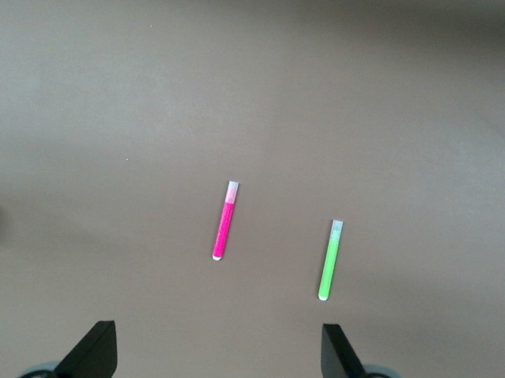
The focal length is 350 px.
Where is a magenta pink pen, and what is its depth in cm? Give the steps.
Location: (232, 189)
Opposite edges: (216, 260), (234, 181)
Span in pixels = sqrt((234 - 216)^2 + (260 - 181)^2) = 81 px
Real span: about 13.4 cm
Depth = focal length * real span / span in pixels = 350 * 13.4 / 81 = 57.9 cm
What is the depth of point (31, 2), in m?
0.590
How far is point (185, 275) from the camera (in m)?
0.597
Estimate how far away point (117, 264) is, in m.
0.609
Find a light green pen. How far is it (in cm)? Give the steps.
Location: (337, 223)
Opposite edges: (322, 300), (338, 219)
Span in pixels = sqrt((338 - 322)^2 + (300 - 219)^2) = 83 px
Real span: about 13.4 cm
Depth = focal length * real span / span in pixels = 350 * 13.4 / 83 = 56.5 cm
